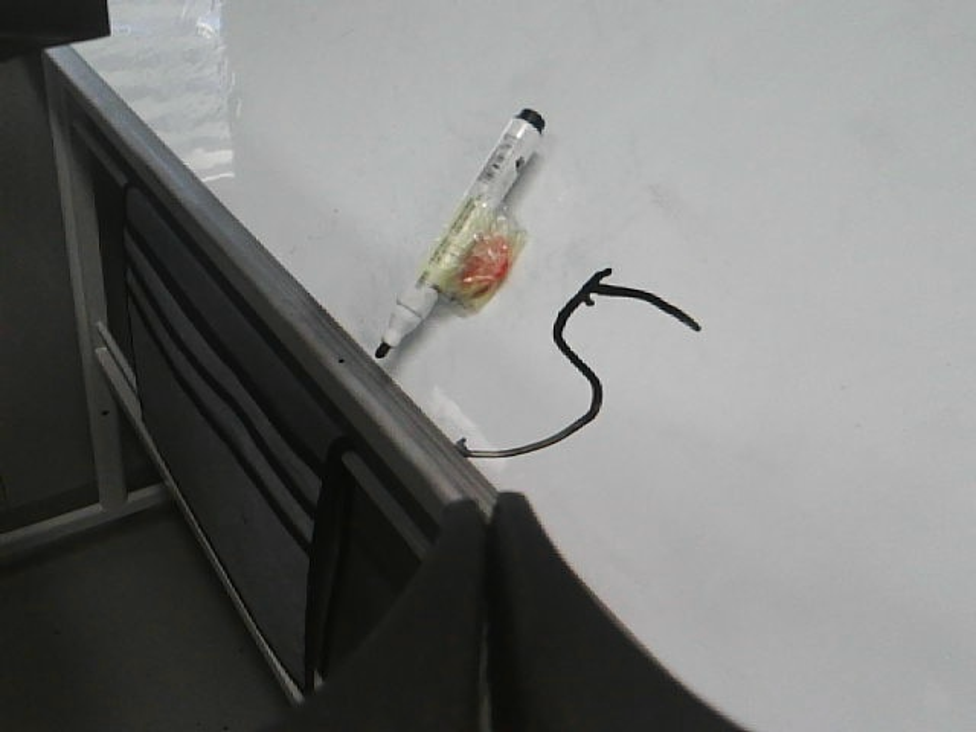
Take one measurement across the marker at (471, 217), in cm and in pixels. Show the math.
Physical span ≈ 13.7 cm
Endpoints: (384, 356), (537, 113)
Span in pixels = √((537 - 384)² + (356 - 113)²) = 287 px
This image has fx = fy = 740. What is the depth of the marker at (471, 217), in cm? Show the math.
Depth = focal length · physical span / span in pixels = 740 · 13.7 / 287 = 35.3 cm
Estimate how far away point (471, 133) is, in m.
0.387
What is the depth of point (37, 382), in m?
1.016
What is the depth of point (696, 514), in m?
0.264
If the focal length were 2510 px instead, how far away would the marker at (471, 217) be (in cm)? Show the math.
Depth = focal length · physical span / span in pixels = 2510 · 13.7 / 287 = 119.8 cm
